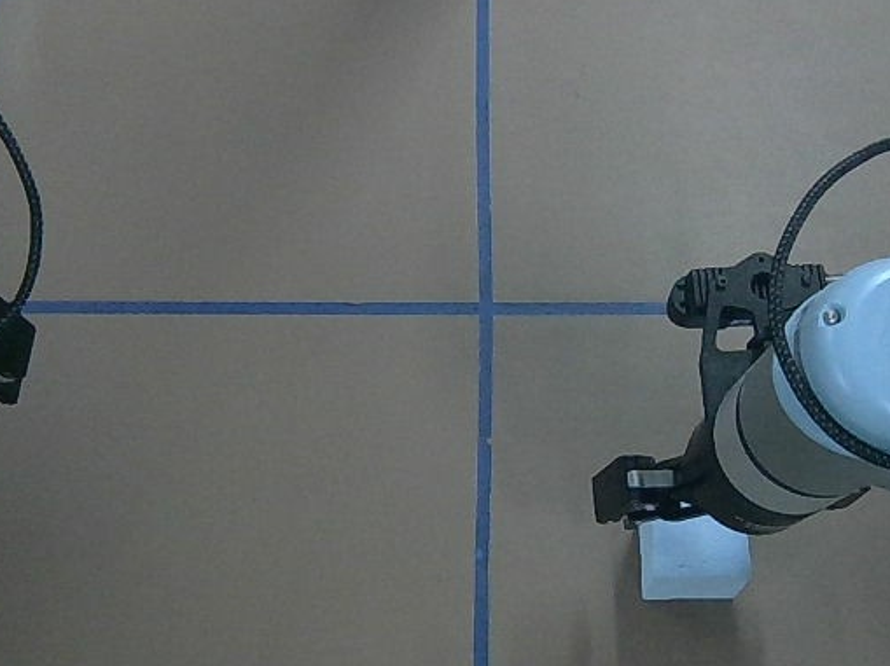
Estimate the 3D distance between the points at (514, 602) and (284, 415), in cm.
21.1
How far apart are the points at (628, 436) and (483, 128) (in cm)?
27.8
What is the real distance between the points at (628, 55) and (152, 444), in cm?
48.3
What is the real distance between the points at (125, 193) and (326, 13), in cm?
22.2
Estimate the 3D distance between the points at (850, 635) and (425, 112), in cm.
51.1
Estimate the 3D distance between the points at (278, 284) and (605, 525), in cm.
30.1
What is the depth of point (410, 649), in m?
0.810
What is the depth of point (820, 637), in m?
0.818
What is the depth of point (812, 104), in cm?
97.1
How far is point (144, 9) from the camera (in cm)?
98.8
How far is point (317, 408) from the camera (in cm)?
86.8
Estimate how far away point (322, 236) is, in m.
0.921
